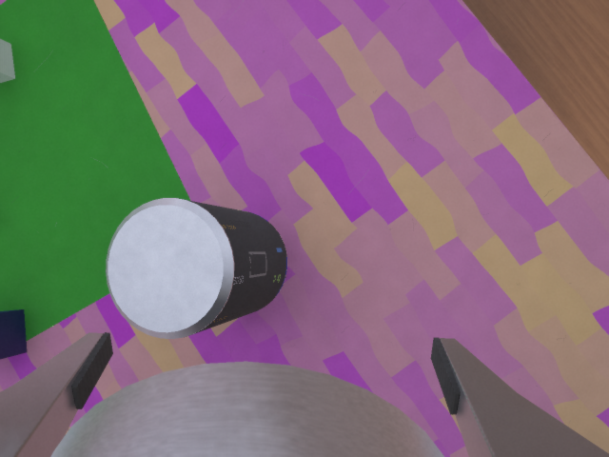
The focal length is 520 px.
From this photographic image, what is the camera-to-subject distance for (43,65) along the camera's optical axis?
1.385 feet

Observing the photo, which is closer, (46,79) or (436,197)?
(436,197)

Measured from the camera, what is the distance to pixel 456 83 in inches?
13.58

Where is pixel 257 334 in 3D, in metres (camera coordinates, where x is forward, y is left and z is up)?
(0.372, 0.034, -0.076)

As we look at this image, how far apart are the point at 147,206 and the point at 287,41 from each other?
0.568 ft

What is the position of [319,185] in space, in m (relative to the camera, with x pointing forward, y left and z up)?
(0.365, -0.010, 0.030)

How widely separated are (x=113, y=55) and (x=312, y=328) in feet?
0.856

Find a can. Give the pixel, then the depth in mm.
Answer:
[192,267], 265 mm

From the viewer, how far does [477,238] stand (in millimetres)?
338

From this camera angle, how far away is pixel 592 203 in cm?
32.3

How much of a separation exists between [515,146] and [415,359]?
6.04 inches

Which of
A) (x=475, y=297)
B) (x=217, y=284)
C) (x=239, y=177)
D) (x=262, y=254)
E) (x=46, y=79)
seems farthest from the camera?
(x=46, y=79)

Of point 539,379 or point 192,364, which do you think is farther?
point 192,364

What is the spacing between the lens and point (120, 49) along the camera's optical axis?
0.406 metres

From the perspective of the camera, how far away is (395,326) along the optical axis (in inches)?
13.73

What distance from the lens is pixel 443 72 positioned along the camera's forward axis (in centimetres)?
34.7

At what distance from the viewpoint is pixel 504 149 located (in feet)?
1.103

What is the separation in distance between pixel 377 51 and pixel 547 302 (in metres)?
0.199
